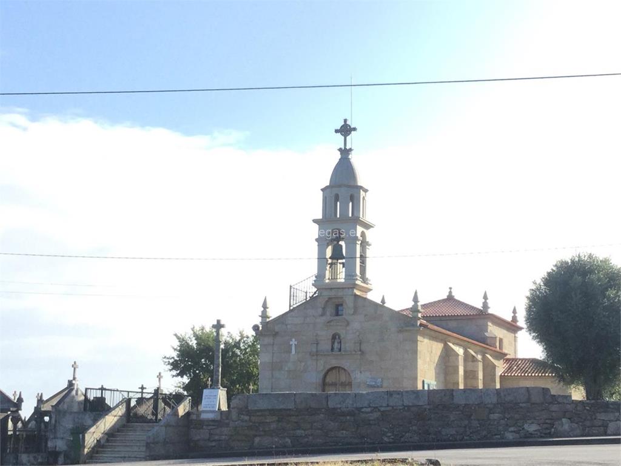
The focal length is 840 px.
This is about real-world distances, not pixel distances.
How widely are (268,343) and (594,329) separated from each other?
15.2 metres

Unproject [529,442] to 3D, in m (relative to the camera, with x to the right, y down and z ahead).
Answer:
(5.38, 5.13, 20.59)

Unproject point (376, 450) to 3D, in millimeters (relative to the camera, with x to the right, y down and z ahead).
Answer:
(1671, 5521, 21297)

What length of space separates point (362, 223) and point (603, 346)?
12.1 meters

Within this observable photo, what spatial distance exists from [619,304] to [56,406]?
2452 cm

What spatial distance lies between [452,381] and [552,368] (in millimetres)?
4747

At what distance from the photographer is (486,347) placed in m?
44.9

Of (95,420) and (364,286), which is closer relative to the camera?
(95,420)

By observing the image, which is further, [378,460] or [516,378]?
[516,378]

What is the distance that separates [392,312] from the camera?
3906cm

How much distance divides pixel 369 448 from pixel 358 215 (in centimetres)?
1874

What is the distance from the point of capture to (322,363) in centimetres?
3984

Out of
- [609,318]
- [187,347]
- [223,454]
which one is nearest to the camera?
[223,454]

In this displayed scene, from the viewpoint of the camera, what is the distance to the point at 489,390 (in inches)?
871

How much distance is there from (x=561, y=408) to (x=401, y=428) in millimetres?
4177

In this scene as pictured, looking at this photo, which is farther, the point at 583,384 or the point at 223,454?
the point at 583,384

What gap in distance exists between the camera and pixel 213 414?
80.3 ft

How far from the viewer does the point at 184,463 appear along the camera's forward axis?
68.6ft

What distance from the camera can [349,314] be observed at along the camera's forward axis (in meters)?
39.7

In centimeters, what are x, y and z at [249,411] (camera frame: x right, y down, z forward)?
(-173, 507, 2383)

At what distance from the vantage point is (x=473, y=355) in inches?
1687

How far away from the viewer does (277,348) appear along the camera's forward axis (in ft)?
134

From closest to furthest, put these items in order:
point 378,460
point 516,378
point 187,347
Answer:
point 378,460, point 516,378, point 187,347
